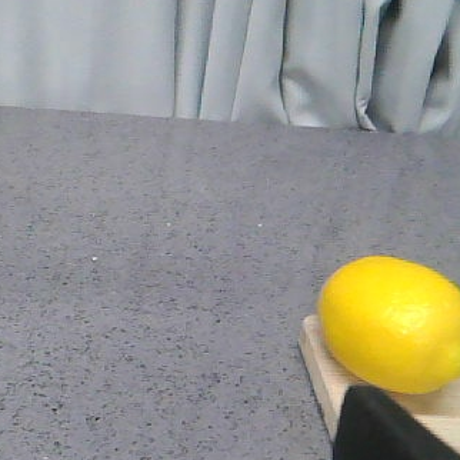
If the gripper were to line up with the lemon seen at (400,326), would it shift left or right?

Right

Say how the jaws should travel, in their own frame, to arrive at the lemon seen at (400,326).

Right by 123 mm; down by 92 mm; forward by 205 mm

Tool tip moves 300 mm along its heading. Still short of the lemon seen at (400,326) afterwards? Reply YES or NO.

NO

